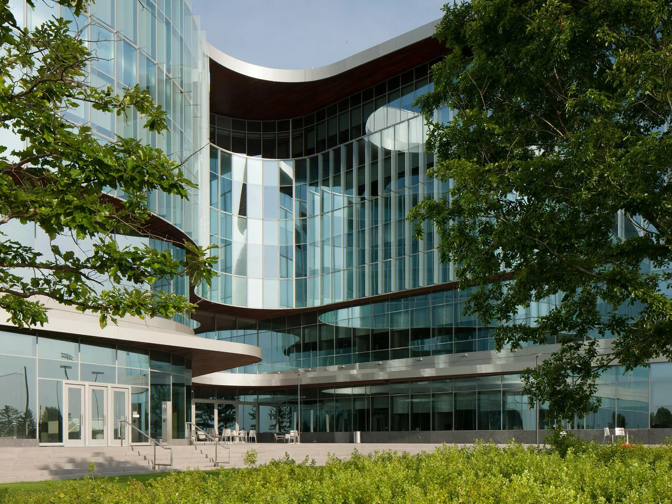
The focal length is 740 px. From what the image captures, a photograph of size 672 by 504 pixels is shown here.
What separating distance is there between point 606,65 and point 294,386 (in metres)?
44.1

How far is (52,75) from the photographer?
10188 millimetres

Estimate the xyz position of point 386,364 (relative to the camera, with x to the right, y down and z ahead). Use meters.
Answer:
(3.31, 7.26, 48.38)

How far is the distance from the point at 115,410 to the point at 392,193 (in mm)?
22858

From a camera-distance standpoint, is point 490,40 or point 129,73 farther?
point 129,73

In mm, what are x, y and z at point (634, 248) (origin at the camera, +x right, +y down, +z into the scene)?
(5613, -68, 13653)

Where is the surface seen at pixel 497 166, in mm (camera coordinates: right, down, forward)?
(3248, -1716, 14706)

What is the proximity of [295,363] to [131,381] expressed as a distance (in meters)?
23.4

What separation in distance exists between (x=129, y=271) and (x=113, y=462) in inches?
743

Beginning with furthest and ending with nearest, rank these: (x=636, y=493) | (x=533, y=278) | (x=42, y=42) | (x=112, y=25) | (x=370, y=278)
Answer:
1. (x=370, y=278)
2. (x=112, y=25)
3. (x=533, y=278)
4. (x=42, y=42)
5. (x=636, y=493)

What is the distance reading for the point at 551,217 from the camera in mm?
13874

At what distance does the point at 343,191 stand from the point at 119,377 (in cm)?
2379

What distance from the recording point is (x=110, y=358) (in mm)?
31120

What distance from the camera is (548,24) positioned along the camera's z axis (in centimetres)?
1381

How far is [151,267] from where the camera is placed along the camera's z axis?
31.4 ft

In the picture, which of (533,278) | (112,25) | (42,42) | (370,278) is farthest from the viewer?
(370,278)

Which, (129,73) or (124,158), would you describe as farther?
(129,73)

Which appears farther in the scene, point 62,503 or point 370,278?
point 370,278

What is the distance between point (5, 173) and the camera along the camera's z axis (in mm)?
10811

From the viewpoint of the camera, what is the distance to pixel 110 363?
102ft

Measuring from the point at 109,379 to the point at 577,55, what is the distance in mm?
23338

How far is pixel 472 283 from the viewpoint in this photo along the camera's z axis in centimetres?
1575

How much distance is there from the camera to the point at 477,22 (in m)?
15.5
